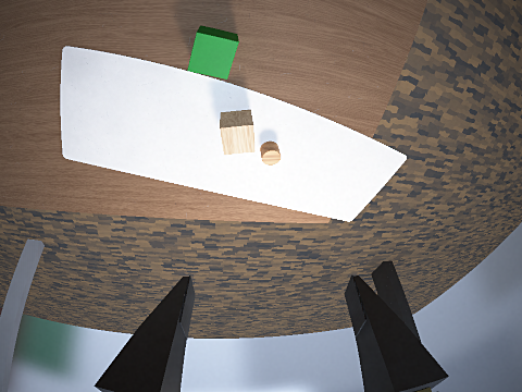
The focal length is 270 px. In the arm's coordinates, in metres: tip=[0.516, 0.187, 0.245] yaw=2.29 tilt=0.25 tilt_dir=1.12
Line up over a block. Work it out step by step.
Block: pixel (213, 52)
Going straight down, the gripper lands at: (241, 75)
Gap right in the picture: about -0.032 m
Gap up in the picture: about 0.050 m
Picture right, in the arm's axes = (cos(yaw), sin(yaw)) = (cos(2.29), sin(2.29)) = (-0.659, 0.752)
Picture up, in the arm's axes = (-sin(yaw), cos(yaw)) = (-0.752, -0.659)
Move = gap right * picture right + gap up * picture up = -0.032 * (-0.659, 0.752) + 0.050 * (-0.752, -0.659) = (-0.017, -0.057) m
Goal = tip + move = (0.516, 0.187) + (-0.017, -0.057) = (0.499, 0.130) m
Length of the move = sqrt((-0.017)^2 + (-0.057)^2) = 0.059 m
Lined up already (within 0.02 m)? 0.059 >= 0.02, so no
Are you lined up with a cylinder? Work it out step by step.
Cylinder: pixel (270, 152)
Going straight down, the gripper lands at: (241, 75)
Gap right in the picture: about 0.042 m
Gap up in the picture: about -0.118 m
Picture right, in the arm's axes = (cos(yaw), sin(yaw)) = (cos(2.29), sin(2.29)) = (-0.659, 0.752)
Picture up, in the arm's axes = (-sin(yaw), cos(yaw)) = (-0.752, -0.659)
Move = gap right * picture right + gap up * picture up = 0.042 * (-0.659, 0.752) + (-0.118) * (-0.752, -0.659) = (0.061, 0.109) m
Goal = tip + move = (0.516, 0.187) + (0.061, 0.109) = (0.577, 0.296) m
Length of the move = sqrt(0.061^2 + 0.109^2) = 0.125 m
Lined up (within 0.02 m)? 0.125 >= 0.02, so no
